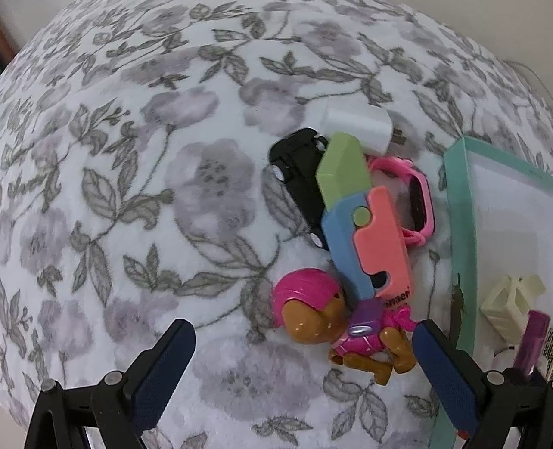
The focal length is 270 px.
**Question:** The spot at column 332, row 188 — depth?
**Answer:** 5.3 in or so.

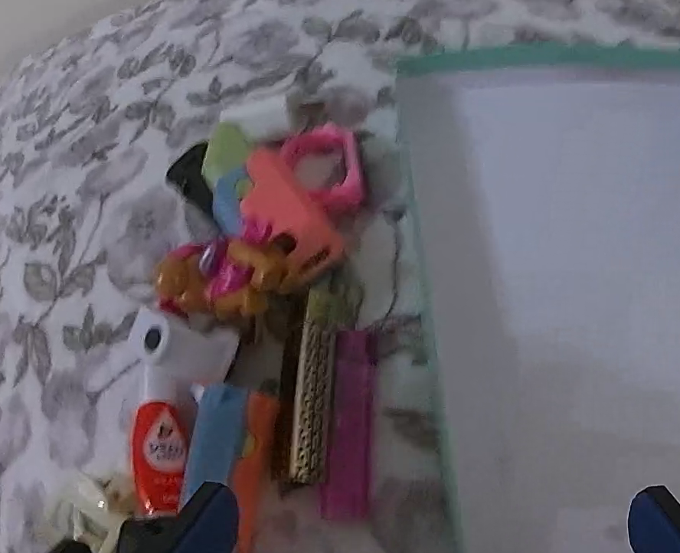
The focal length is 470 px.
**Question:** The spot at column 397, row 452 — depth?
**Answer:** 7.1 in or so.

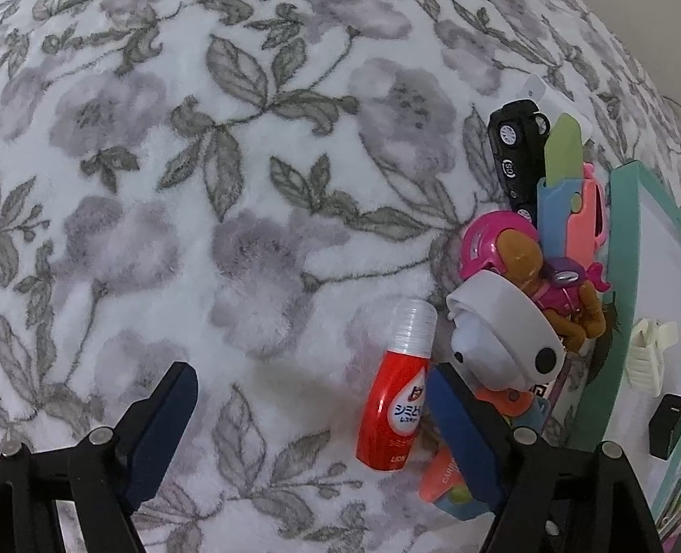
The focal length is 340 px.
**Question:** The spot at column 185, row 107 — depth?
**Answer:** 5.6 in or so.

